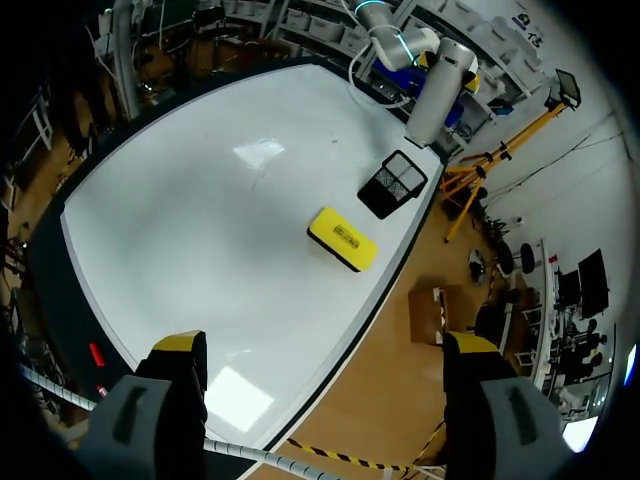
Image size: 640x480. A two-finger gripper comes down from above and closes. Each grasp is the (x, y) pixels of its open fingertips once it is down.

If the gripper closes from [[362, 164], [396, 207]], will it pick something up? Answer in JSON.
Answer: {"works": false, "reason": "slips"}

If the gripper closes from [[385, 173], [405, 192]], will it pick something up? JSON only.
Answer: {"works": false, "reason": "too_narrow"}

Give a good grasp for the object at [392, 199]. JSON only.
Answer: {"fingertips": [[376, 165], [413, 200]]}

